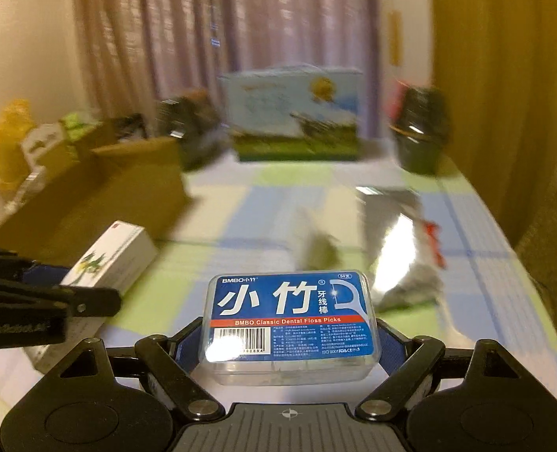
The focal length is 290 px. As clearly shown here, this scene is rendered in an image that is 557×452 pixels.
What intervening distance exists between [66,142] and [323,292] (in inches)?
65.56

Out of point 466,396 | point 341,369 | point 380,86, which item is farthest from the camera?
point 380,86

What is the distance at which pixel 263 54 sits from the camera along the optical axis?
135.0cm

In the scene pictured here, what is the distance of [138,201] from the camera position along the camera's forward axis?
0.39 metres

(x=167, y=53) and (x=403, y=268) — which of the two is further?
(x=167, y=53)

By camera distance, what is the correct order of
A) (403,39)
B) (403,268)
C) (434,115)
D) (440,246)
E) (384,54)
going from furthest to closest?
1. (384,54)
2. (403,39)
3. (434,115)
4. (440,246)
5. (403,268)

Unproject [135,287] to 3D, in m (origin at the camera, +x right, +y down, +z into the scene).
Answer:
(-0.196, 0.080, 0.363)

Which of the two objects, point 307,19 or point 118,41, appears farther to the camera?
point 118,41

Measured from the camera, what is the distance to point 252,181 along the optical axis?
578mm

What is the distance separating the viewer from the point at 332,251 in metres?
0.39

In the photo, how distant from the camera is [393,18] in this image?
2.679 feet

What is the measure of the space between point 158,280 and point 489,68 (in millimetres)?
874

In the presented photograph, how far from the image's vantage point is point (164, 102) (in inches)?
22.60

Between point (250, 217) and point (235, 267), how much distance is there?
0.390 ft

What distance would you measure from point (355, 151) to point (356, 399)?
50.6 centimetres

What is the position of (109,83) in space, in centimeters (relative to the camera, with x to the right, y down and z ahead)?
(-111.7, -96.9, 156.3)

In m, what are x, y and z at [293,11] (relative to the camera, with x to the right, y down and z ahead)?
(0.061, -1.065, 1.174)

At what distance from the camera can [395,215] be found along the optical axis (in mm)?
340

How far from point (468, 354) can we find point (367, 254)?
10.39 inches

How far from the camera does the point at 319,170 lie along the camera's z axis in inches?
23.39

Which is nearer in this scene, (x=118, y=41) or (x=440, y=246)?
(x=440, y=246)

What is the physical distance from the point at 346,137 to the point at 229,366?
55.6 cm

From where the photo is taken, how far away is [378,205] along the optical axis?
36.9 centimetres
